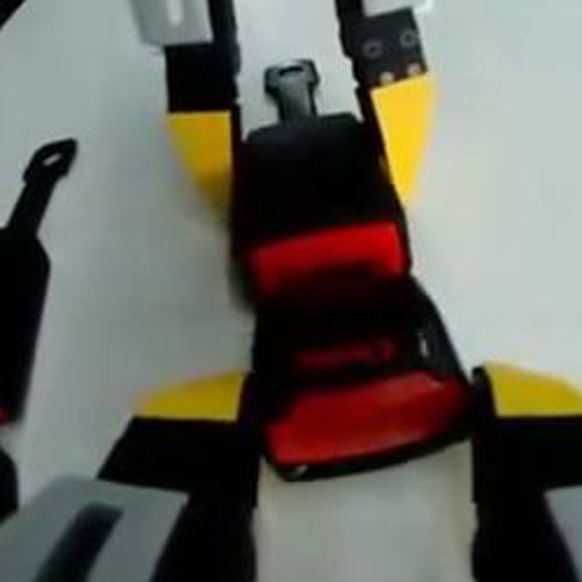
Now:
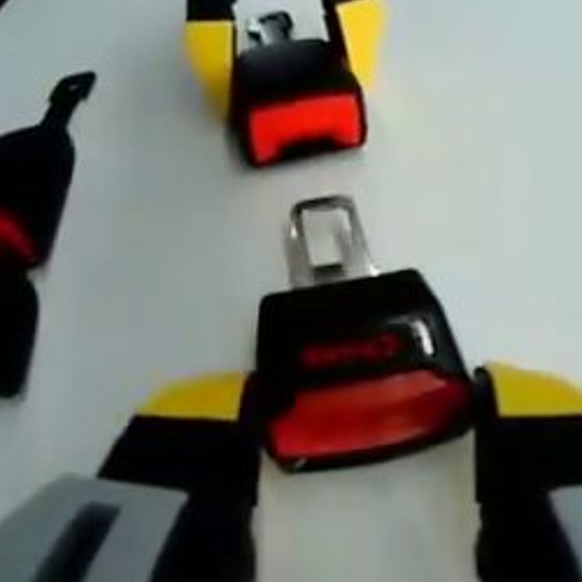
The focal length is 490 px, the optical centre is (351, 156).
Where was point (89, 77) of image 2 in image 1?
[70, 146]
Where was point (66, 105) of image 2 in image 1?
[41, 188]
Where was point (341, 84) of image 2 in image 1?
[376, 206]
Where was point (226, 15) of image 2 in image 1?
[224, 96]
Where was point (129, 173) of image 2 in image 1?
[112, 294]
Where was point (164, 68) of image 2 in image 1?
[152, 135]
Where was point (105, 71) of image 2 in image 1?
[90, 136]
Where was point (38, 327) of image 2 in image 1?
[20, 495]
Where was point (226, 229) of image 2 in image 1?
hidden
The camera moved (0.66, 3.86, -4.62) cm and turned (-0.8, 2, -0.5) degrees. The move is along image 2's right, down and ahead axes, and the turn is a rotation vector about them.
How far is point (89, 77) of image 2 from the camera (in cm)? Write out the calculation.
Match in image 1: (70, 146)
Lens distortion: too large to triangulate
Estimated depth ~ 26.5 cm
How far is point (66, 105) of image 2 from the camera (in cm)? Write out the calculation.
Match in image 1: (41, 188)
Lens distortion: too large to triangulate
Estimated depth ~ 24.0 cm
